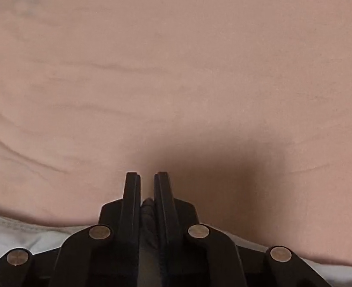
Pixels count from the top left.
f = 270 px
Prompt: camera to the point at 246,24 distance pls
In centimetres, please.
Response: Approximately 19.9 centimetres.

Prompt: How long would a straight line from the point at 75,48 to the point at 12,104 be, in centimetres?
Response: They're about 7.8 centimetres apart.

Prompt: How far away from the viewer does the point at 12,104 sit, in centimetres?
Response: It's 20.7 centimetres away.

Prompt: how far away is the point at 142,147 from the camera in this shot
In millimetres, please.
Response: It's 177 millimetres away.

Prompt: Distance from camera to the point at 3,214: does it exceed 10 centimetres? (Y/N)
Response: Y

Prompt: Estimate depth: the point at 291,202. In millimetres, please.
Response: About 152 millimetres from the camera.

